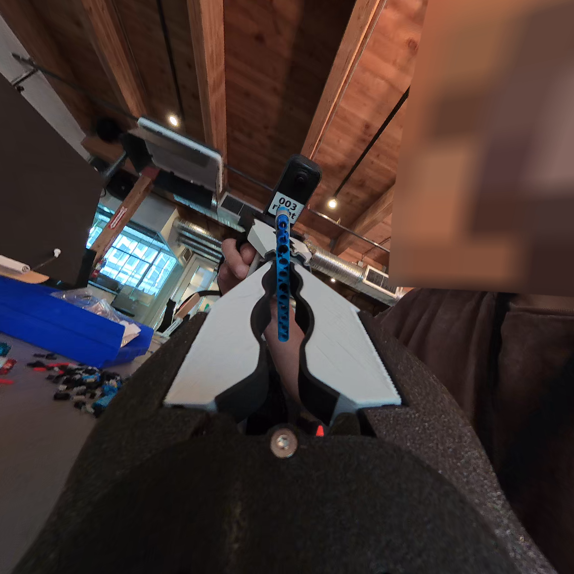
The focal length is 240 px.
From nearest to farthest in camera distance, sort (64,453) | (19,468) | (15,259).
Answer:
1. (19,468)
2. (64,453)
3. (15,259)

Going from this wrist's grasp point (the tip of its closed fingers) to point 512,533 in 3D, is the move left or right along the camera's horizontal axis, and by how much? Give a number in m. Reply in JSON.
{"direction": "right", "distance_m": 0.040}

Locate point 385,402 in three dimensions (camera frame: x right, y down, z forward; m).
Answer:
(0.026, 0.031, 0.064)

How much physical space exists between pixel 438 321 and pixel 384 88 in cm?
275.2

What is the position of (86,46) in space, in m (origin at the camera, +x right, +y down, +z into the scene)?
(-2.501, -3.002, 3.009)

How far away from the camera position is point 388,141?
8.721ft

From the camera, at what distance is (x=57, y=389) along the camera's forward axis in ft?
1.18

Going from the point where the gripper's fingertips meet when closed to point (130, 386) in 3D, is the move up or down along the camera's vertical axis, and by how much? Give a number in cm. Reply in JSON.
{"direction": "down", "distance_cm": 4.2}

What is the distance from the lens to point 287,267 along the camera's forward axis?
5.24 inches

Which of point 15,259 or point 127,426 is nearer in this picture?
point 127,426

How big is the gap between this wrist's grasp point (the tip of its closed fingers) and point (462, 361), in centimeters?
24.9

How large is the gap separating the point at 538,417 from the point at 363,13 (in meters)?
2.39

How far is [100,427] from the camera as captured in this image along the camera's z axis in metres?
0.06

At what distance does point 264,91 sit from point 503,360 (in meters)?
3.36

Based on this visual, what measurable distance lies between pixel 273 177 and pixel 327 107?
1684 millimetres

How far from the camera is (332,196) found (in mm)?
3770

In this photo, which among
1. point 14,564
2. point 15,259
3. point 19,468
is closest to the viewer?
point 14,564

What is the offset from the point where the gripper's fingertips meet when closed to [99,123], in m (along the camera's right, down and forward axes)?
(-3.181, -2.762, 3.924)

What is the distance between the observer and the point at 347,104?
2468mm

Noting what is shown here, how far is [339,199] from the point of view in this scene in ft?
12.39

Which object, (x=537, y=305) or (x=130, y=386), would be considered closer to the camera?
(x=130, y=386)

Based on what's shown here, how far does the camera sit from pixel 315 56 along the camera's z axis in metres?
2.21

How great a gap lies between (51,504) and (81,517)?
0.24 m

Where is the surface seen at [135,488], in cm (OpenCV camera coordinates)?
(-2.8, 3.8, 4.5)

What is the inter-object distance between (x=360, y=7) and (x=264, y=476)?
2.45m

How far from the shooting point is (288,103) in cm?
270.1

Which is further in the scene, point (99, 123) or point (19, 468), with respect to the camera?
point (99, 123)
